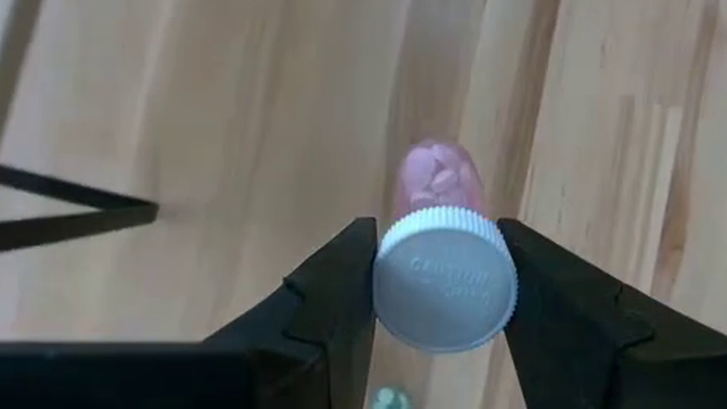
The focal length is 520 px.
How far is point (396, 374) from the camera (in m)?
0.30
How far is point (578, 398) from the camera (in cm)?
6.9
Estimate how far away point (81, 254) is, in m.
0.29
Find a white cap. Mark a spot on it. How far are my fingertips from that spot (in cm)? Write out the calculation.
Where the fingertips would meet: pixel (445, 244), depth ≈ 11.0 cm
White cap: pixel (445, 275), depth ≈ 9.0 cm
Ahead = object depth - fingertip depth = 9.0 - 11.0 = -2.0 cm
Right of the fingertips ≈ -0.2 cm
Down from the fingertips ≈ 0.2 cm
Total distance = sqrt(ahead^2 + right^2 + down^2) = sqrt((-2.0)^2 + (-0.2)^2 + 0.2^2) = 2.0 cm
